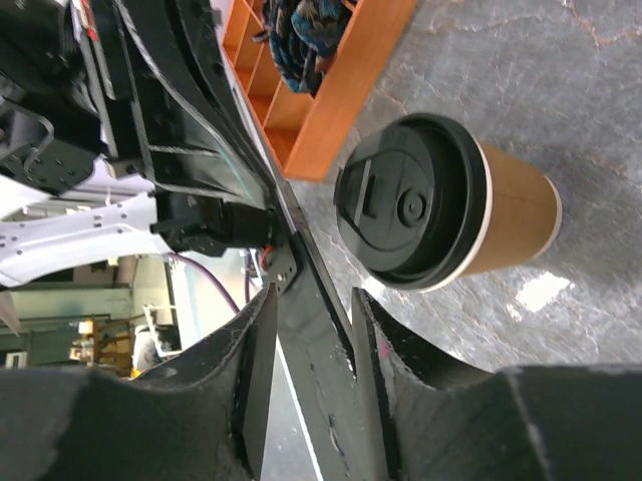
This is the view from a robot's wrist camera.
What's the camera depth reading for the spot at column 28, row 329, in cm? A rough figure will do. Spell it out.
Four hundred eighty-six centimetres
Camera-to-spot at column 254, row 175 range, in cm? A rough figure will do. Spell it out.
Twenty centimetres
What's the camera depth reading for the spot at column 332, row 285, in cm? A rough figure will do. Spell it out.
Forty-three centimetres
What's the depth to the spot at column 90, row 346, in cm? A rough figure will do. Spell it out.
Four hundred seventy centimetres
